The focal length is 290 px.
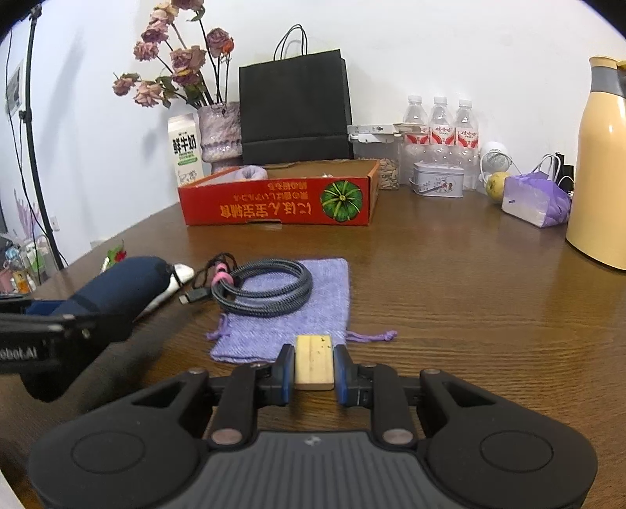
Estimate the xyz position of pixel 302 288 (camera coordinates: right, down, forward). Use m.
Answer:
(-0.009, 0.005, 0.240)

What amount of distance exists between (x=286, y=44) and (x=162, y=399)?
2.693ft

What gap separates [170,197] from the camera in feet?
2.90

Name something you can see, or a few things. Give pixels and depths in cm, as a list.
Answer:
- small wooden block (314, 366): 12.7 cm
- purple bag (322, 303): 23.4 cm

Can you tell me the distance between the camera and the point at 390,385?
8.1 centimetres

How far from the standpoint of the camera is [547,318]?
0.19 m

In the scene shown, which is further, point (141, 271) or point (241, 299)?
point (241, 299)

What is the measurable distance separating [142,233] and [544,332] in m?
0.64

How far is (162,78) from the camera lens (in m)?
0.54

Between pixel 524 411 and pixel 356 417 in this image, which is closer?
pixel 524 411

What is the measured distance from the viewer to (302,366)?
0.13m

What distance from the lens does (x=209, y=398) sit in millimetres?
85

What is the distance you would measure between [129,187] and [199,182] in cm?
64.6

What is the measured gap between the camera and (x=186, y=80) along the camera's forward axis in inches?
19.62

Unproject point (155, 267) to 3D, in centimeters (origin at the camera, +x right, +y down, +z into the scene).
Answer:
(-11.5, -1.1, 18.9)

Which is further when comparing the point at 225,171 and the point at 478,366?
the point at 225,171

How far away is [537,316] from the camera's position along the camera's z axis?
0.651 ft

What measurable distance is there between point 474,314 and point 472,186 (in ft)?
1.78
